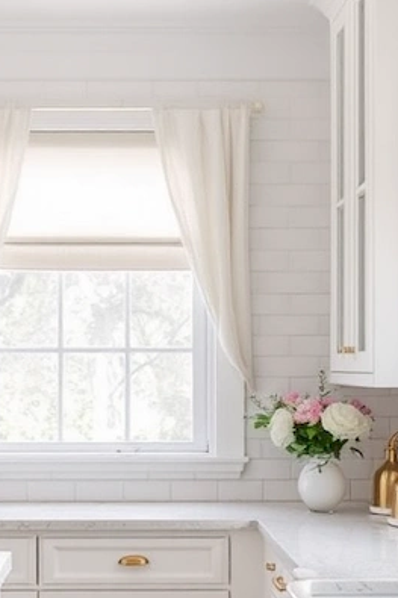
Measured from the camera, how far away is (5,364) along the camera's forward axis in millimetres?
4589

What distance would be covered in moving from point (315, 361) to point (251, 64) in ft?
3.78

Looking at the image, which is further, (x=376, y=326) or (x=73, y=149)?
(x=73, y=149)

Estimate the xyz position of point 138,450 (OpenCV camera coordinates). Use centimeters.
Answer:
(-24, 59, 456)

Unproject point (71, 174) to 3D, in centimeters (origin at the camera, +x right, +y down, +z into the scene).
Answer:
(-49, -47, 459)

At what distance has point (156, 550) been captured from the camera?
3949mm

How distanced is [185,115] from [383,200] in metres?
1.26

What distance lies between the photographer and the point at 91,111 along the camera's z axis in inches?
181

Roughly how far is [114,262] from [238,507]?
1051 millimetres

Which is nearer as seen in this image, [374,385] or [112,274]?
[374,385]

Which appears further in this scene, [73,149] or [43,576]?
[73,149]

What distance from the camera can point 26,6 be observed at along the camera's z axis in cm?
439

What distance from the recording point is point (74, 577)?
12.8ft

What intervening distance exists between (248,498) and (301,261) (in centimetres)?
93

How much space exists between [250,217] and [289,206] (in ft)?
0.51

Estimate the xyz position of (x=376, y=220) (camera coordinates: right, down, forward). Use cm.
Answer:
(51, -22, 351)

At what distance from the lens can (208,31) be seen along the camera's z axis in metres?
4.63

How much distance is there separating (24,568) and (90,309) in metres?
1.14

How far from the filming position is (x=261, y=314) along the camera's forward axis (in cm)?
456

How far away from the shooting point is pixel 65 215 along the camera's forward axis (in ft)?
15.0

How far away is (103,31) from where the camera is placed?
15.1ft
